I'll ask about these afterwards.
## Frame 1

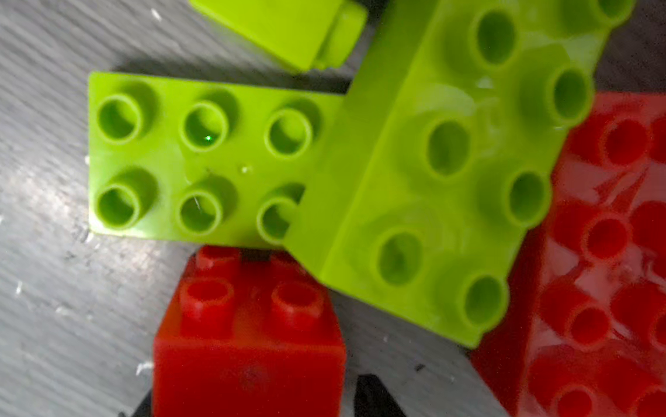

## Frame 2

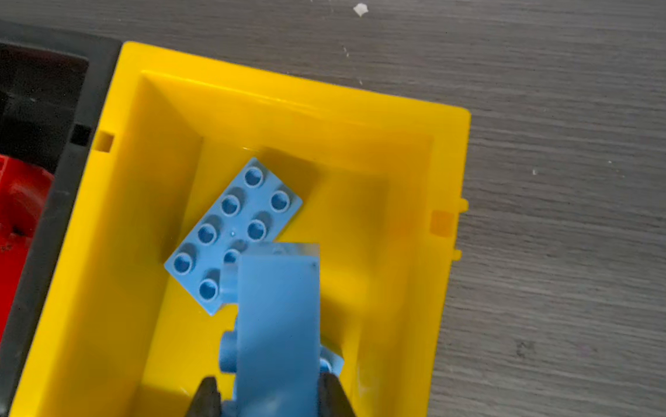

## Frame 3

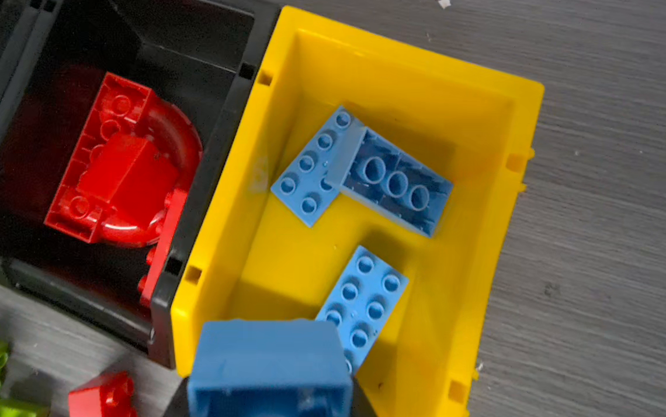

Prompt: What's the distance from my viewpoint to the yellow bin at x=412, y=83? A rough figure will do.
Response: 19 cm.

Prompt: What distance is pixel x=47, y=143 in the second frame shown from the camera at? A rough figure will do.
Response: 19 cm.

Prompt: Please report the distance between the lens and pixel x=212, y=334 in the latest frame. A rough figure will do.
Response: 8 cm.

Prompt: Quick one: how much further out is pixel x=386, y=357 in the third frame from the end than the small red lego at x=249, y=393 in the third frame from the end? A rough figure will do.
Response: 4 cm.

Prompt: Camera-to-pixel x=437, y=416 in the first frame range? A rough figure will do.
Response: 11 cm.

